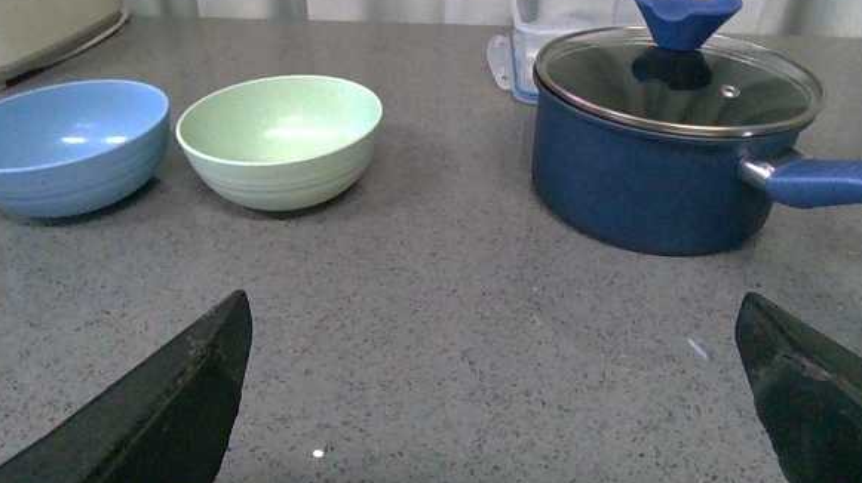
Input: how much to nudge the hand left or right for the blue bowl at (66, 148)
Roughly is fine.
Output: Approximately 28 cm to the left.
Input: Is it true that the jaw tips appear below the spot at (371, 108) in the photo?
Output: Yes.
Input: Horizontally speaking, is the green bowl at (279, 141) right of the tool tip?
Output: No.
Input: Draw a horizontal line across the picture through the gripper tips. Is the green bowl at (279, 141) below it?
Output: No.
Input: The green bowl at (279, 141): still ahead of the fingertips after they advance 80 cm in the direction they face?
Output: No.
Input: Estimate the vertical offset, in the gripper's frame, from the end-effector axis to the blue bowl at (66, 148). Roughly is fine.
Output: The up/down move of the end effector in its own frame that lines it up with the blue bowl at (66, 148) is 13 cm down.
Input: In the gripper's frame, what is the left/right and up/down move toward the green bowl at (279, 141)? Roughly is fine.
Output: Go 13 cm to the left and 13 cm down.
